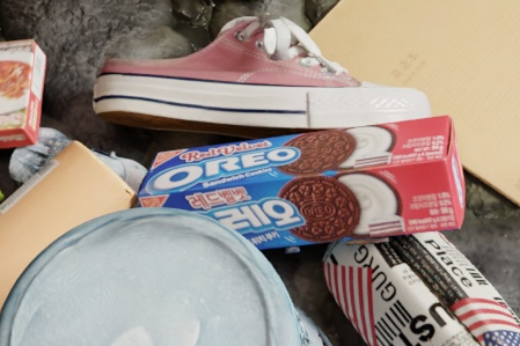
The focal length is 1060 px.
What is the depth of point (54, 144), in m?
0.733
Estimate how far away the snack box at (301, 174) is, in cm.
69.1
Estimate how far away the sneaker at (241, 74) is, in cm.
74.7
